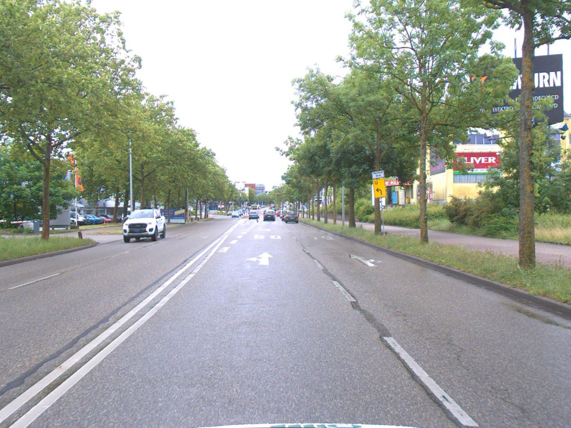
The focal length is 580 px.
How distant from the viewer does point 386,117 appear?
3058 cm

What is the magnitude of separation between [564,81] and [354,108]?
42.4ft

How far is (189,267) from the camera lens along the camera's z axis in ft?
52.2

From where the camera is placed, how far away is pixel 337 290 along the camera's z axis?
11629mm

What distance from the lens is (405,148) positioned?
30.8 metres

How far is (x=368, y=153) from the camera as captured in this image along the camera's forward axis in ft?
119

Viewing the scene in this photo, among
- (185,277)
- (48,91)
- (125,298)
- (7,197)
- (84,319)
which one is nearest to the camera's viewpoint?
(84,319)

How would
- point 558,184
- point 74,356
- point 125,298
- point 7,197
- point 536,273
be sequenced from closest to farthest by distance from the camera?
point 74,356, point 125,298, point 536,273, point 558,184, point 7,197

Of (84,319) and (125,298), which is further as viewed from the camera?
(125,298)

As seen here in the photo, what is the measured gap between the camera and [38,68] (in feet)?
60.4

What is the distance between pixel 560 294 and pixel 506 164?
68.2 feet

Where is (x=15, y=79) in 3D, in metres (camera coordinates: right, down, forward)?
(-8.38, -3.99, 17.87)

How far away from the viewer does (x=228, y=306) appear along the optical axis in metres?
9.43

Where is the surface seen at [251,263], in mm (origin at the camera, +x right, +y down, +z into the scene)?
(-1050, 1422, 17594)

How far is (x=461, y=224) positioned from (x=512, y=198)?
7.20 m

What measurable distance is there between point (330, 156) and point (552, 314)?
30897 millimetres

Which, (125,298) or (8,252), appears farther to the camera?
(8,252)

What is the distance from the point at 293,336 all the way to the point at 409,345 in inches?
56.0

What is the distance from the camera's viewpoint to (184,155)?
2118 inches

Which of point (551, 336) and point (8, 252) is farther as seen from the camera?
point (8, 252)

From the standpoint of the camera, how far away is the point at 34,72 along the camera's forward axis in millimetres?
18724

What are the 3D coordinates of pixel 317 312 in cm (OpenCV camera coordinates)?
(49, 146, 903)

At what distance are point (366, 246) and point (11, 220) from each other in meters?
28.6
